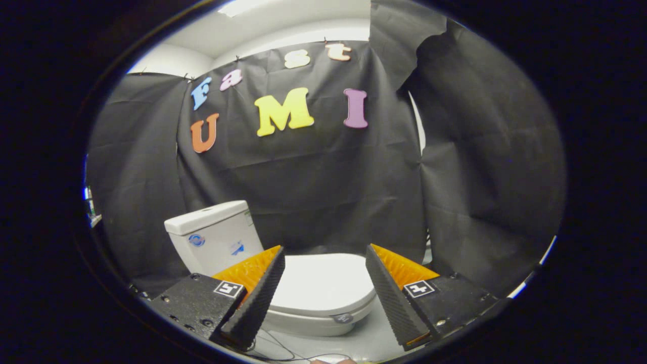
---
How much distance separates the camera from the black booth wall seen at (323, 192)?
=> 1090 mm
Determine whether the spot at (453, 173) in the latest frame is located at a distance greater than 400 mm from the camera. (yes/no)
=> Yes
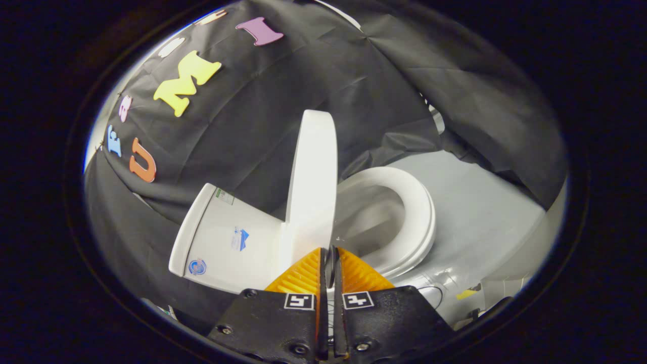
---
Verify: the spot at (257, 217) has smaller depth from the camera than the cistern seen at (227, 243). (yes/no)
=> No
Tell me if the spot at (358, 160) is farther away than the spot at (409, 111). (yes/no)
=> Yes
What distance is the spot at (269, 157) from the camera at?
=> 939 mm
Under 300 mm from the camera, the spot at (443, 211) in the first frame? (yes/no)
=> No
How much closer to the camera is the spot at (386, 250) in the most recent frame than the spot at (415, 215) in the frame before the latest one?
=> 633 mm
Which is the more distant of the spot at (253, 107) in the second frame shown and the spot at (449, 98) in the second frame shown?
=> The spot at (253, 107) in the second frame shown
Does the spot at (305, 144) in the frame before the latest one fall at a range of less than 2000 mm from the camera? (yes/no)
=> Yes
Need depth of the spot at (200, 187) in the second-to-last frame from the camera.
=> 1058 mm
